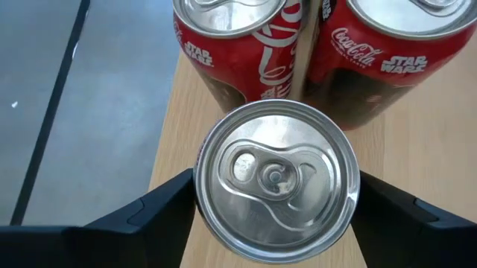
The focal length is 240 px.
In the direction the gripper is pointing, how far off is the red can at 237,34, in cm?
1.2 cm
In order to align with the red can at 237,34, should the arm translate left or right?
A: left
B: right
A
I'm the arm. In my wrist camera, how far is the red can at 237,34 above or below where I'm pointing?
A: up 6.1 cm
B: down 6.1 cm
A
